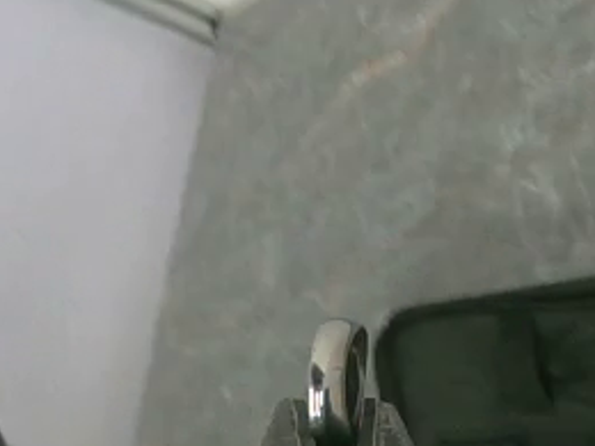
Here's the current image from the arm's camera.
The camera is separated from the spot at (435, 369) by 38.3 cm.
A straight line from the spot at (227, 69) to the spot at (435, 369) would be 44.2 cm long.
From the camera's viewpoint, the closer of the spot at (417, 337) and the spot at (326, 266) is the spot at (417, 337).
